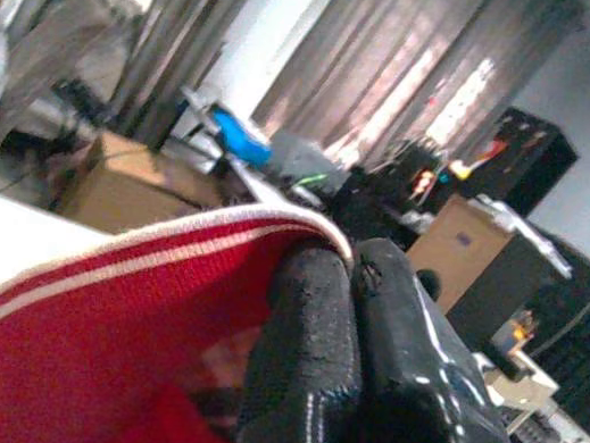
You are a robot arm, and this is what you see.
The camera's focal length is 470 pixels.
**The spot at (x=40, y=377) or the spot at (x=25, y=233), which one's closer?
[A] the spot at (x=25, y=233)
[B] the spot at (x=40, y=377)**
B

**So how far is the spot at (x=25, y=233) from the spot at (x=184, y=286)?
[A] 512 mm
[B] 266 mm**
A

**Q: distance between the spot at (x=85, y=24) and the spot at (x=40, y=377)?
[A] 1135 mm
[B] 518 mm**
A

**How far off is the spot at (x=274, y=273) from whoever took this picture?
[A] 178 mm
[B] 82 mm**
B

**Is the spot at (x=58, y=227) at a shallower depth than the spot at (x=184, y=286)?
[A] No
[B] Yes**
A

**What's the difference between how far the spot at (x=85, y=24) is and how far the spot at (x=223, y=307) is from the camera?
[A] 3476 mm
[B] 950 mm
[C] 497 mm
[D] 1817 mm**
B

